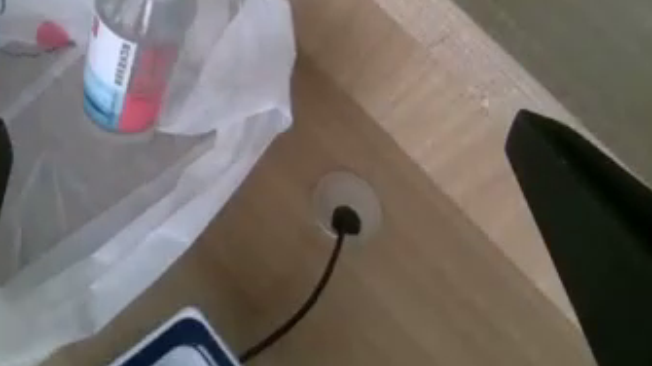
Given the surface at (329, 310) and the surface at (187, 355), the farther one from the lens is the surface at (329, 310).
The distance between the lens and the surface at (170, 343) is 14.7 inches.
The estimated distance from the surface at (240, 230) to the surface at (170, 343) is 4.0 inches.
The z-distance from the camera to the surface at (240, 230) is 17.6 inches.
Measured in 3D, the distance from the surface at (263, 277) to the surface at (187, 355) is 3.4 inches.
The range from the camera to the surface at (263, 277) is 17.4 inches.
